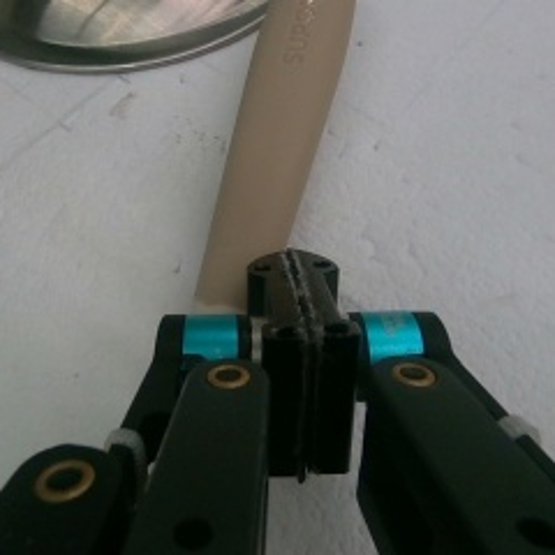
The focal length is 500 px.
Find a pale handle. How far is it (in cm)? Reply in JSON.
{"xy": [301, 40], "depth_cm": 12.2}
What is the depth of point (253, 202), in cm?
10.4
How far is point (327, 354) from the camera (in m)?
0.075
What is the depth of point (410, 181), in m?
0.132
